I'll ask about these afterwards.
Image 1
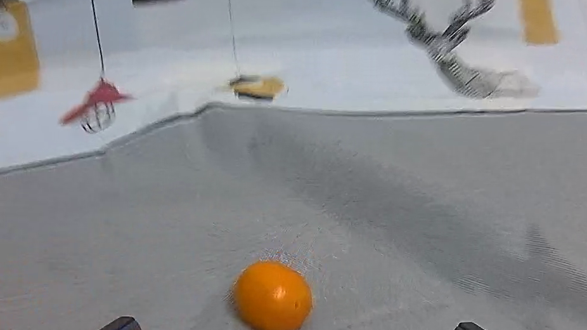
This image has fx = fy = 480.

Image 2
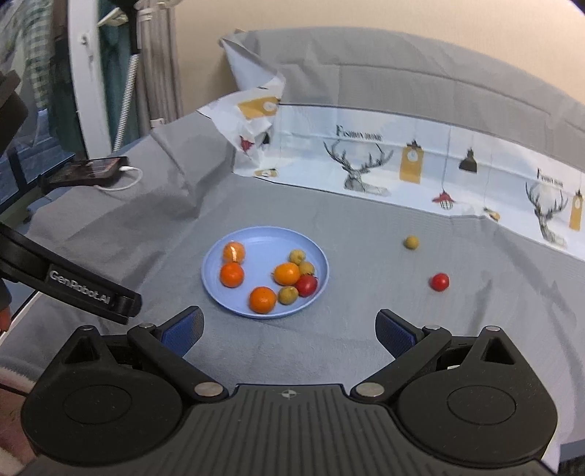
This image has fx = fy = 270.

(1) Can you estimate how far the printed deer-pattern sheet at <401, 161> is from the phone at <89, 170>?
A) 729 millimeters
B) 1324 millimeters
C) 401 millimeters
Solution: A
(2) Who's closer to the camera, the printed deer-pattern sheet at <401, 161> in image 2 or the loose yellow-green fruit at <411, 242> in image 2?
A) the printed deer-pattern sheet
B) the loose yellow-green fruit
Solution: B
